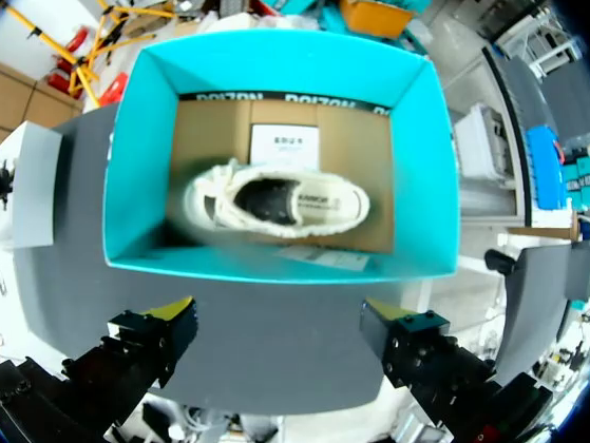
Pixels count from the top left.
[request] Find the distance between the white card near (282, 143) and the teal shoebox near (144, 143).
[reply] My estimate is 8.4 in.
[request] Which is nearer to the camera, would you say: the spot at pixel (269, 255) or the white card near (282, 143)?
[reply] The spot at pixel (269, 255) is closer to the camera.
[request] How far is the spot at pixel (190, 77) from where the picture was taken?
[reply] Around 10.5 in.
[request] Looking at this photo, would you say the spot at pixel (155, 239) is nearer to the camera than the teal shoebox near (144, 143)? Return a boolean.
[reply] False
[request] I'd like the distance from the camera to the spot at pixel (171, 115).
[reply] Around 12.2 in.
[request] Camera distance of the spot at pixel (369, 134)?
[reply] Close to 13.9 in.
[request] From the camera's viewpoint, is the spot at pixel (391, 114) closer in than the spot at pixel (149, 219)? Return a boolean.
[reply] False
